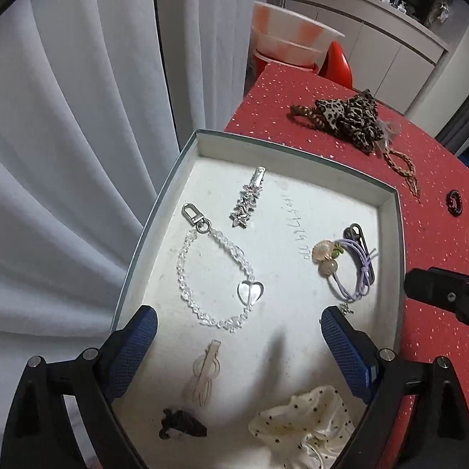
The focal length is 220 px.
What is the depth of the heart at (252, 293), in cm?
17.6
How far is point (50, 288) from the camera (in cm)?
25.9
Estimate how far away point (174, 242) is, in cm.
18.1
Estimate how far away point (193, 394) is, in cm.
14.0
